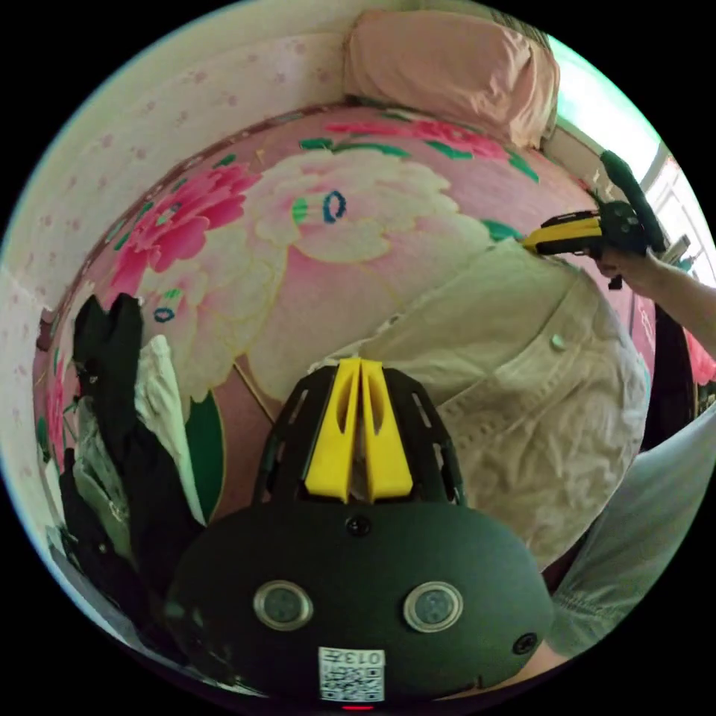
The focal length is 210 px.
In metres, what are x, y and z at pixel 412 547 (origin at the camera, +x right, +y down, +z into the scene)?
(0.013, 0.046, 0.040)

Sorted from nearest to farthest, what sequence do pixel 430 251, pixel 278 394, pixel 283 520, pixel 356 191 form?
pixel 283 520
pixel 278 394
pixel 430 251
pixel 356 191

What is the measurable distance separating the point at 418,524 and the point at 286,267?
0.291 m

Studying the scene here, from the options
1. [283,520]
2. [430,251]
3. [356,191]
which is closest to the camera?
[283,520]

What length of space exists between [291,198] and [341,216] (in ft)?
0.410

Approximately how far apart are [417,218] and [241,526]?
371mm

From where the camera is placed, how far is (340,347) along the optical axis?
0.213 meters

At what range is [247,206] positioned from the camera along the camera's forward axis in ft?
1.018

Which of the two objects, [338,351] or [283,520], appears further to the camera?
[338,351]

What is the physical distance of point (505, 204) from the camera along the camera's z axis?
0.292m

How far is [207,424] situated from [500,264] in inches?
16.79

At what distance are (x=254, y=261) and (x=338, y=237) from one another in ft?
0.412

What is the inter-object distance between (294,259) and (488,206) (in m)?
0.370

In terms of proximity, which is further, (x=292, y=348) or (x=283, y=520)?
(x=292, y=348)

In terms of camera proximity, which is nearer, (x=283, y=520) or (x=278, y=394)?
(x=283, y=520)

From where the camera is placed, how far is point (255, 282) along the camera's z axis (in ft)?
0.813

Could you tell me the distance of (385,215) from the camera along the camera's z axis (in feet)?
0.905

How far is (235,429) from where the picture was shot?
0.629 ft

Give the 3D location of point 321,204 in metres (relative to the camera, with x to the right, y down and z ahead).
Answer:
(-0.067, -0.270, 0.293)

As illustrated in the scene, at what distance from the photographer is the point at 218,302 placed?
24.2 cm

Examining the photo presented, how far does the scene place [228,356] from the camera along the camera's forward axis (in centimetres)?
21.7

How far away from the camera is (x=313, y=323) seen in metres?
0.224

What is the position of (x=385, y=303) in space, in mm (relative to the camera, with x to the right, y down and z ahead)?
(28, -68, 227)
